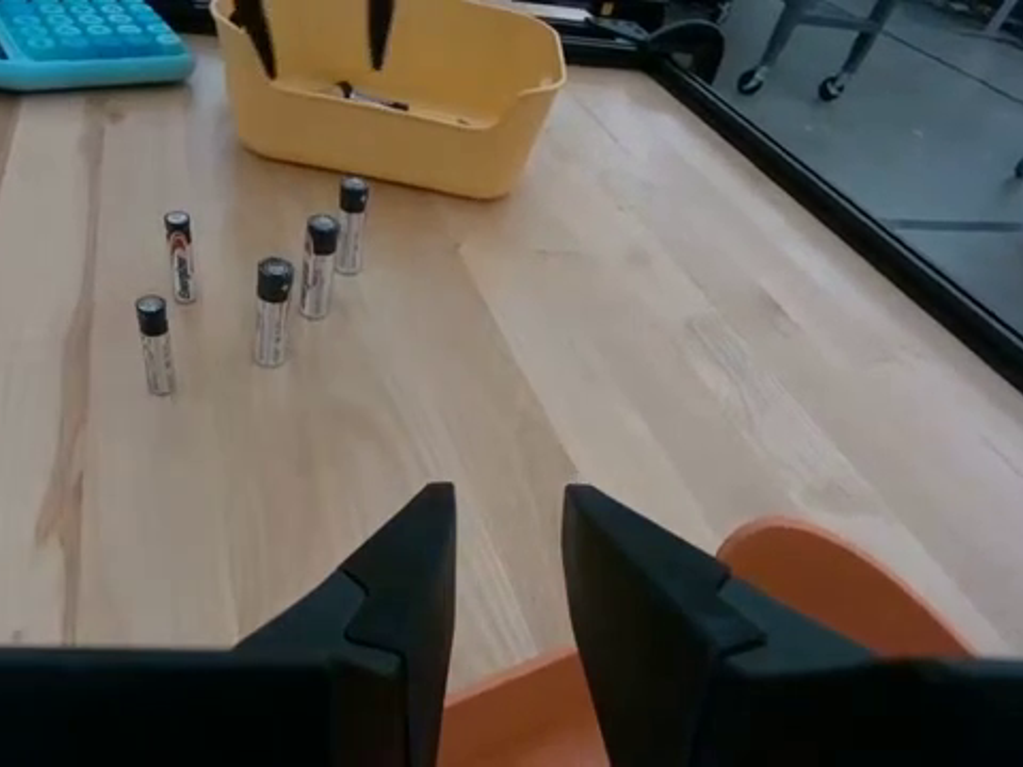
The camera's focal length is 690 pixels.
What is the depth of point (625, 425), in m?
0.309
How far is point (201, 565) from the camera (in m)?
0.224
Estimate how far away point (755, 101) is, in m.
3.009
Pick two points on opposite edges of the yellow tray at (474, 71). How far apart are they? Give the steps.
Actual size ≈ 18.3 cm
Opposite edges: (229, 99), (553, 99)
Size in pixels = 553 - 229 = 324 px
